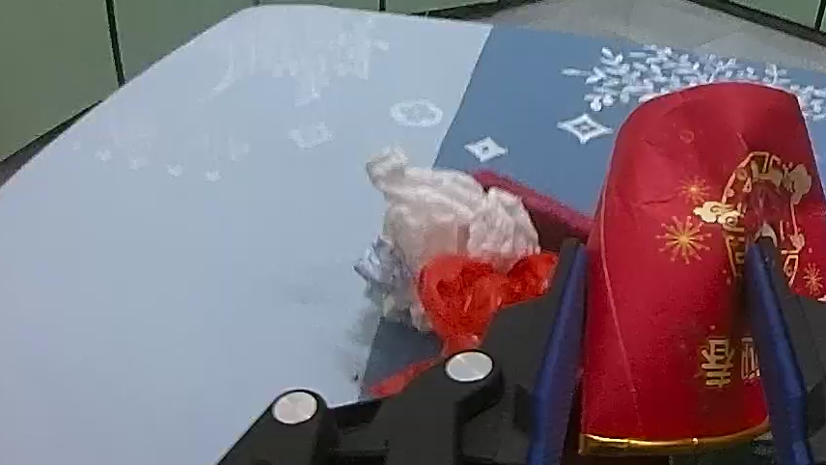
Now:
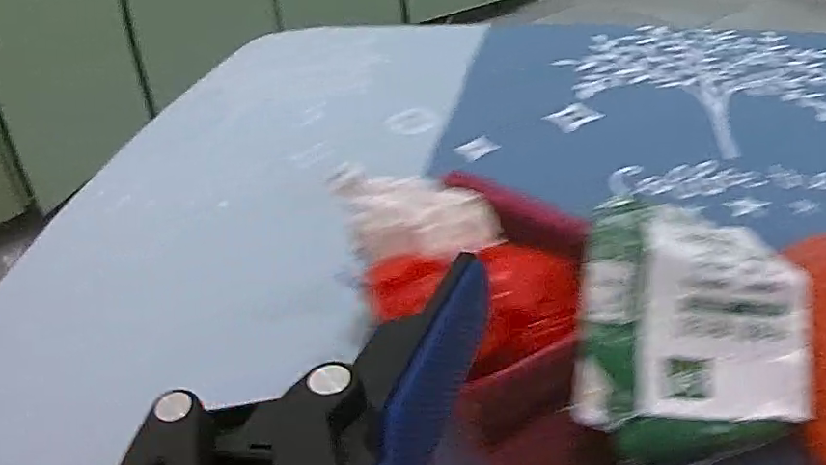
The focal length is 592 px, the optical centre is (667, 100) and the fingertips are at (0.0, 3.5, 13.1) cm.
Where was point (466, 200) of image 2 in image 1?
[511, 201]
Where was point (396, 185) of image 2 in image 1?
[436, 178]
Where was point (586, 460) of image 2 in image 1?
out of view
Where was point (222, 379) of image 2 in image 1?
[241, 366]
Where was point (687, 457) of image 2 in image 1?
out of view
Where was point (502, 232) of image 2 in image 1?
[538, 239]
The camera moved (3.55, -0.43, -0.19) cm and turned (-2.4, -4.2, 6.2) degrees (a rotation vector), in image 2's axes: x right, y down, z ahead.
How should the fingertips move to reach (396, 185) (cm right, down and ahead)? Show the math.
In image 1: (436, 178)
Lens distortion: too large to triangulate
Depth ≈ 18.0 cm
Right of the camera ≈ -9.0 cm
Down from the camera ≈ 2.8 cm
Offset = (right, down, depth) − fingertips = (-9.0, 2.8, 18.0) − (0.0, 3.5, 13.1) = (-9.0, -0.7, 4.9) cm
Between the fingers? no
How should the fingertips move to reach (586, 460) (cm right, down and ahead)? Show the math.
In image 1: out of view, so can't triangulate
Depth ≈ 15.0 cm
Right of the camera ≈ -2.4 cm
Down from the camera ≈ 10.6 cm
Offset = (right, down, depth) − fingertips = (-2.4, 10.6, 15.0) − (0.0, 3.5, 13.1) = (-2.4, 7.1, 1.9) cm
Between the fingers? no
